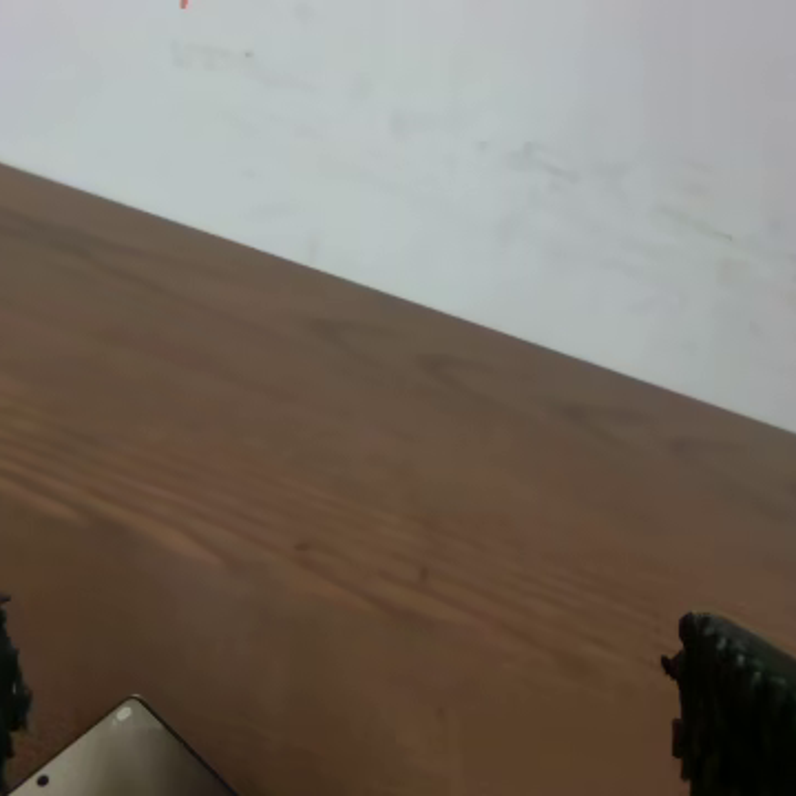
The phone lies roughly 18.0 cm from the fingertips.
